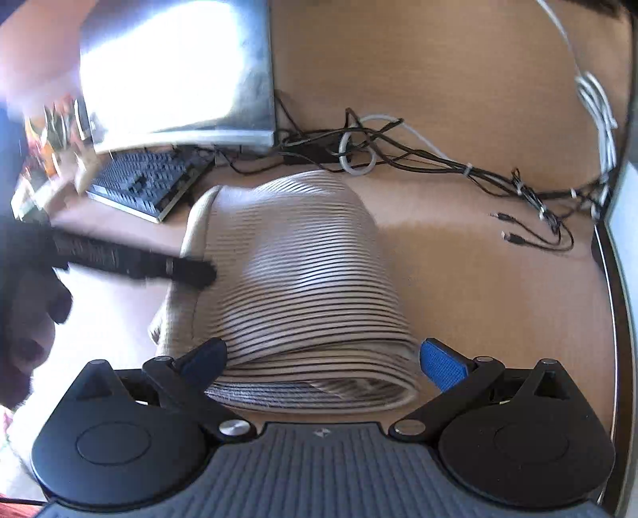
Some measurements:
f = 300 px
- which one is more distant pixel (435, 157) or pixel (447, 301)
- Pixel (435, 157)
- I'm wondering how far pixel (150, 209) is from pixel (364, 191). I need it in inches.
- 11.3 inches
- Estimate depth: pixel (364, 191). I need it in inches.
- 14.0 inches
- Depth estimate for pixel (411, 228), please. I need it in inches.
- 11.5 inches
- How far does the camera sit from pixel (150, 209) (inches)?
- 14.1 inches
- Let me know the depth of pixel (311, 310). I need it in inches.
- 5.2 inches
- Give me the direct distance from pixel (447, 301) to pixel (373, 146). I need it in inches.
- 9.2 inches
